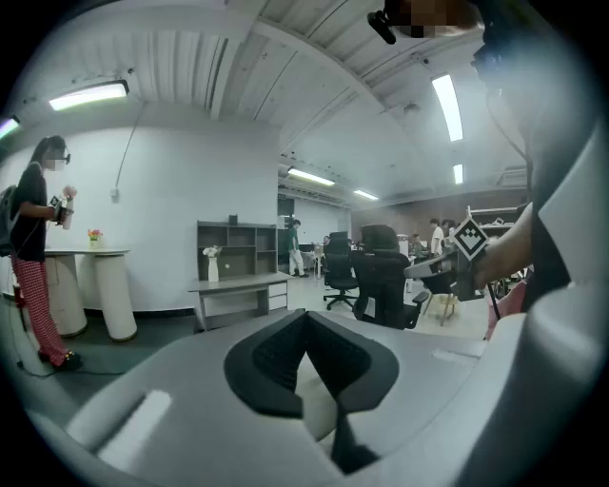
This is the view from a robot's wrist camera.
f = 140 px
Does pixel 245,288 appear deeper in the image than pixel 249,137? no
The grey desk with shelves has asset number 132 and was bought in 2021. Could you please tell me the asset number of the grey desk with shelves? 132
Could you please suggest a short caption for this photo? A gripper's wide-angle view of a busy office
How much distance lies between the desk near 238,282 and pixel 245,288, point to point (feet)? 0.3ft
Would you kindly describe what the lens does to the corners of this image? They are dark, with a rounded fisheye vignette
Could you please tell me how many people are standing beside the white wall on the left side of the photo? One person
